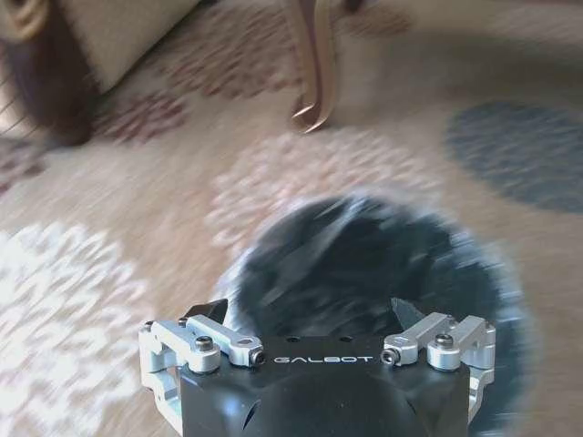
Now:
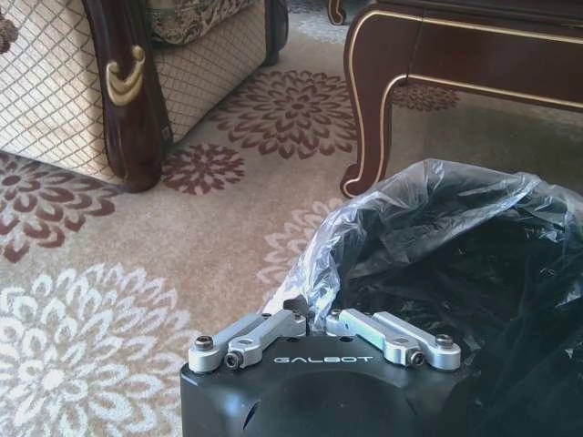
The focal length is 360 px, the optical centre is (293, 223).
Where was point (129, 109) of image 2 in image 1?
[36, 48]
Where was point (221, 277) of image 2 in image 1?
[166, 225]
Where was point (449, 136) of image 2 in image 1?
[405, 60]
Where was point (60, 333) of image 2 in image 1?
out of view
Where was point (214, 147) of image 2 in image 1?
[153, 94]
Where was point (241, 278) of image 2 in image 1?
[188, 223]
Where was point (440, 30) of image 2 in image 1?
out of view
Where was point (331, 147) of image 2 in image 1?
[280, 83]
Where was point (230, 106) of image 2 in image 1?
[168, 51]
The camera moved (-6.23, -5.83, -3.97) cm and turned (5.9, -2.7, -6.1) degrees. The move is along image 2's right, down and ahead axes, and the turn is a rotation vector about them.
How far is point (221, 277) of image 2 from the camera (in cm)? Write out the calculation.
Match in image 1: (166, 225)
Lens distortion: small
Without the rotation = (166, 225) rotated by (-5.9, 2.7, 6.1) degrees = (183, 249)
Disparity in x = 183 − 221 = -38 px
Pixels from centre = 183 − 293 = -110 px
Depth = (focal length × move right − pixels from centre × move ahead) / disparity = (360 × (-6.23) − (-110) × (-3.97)) / (-38) = (-2242.8 − 436.7) / (-38) = -2679.5 / (-38) = 70.5 cm
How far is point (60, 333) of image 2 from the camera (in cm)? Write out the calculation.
Match in image 1: out of view, so can't triangulate
Depth ≈ 61.2 cm
